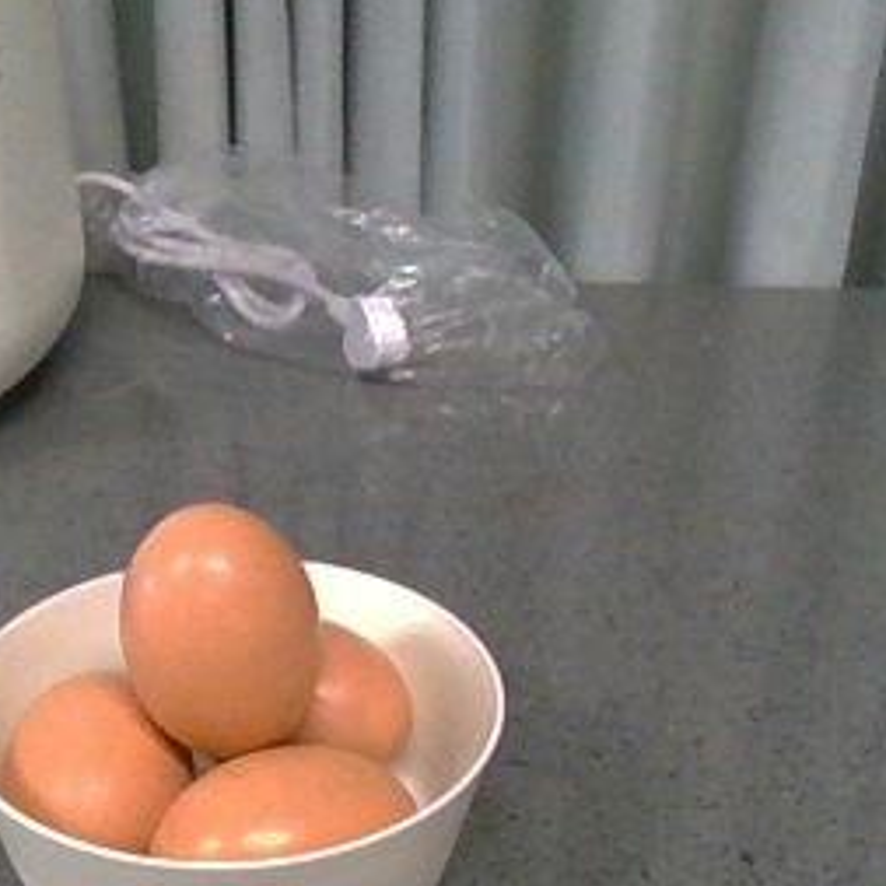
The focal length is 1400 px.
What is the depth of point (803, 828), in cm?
33.9
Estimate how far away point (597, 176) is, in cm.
71.1
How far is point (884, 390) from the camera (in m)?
0.597
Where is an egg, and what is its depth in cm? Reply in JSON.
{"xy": [215, 600], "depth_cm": 28.3}
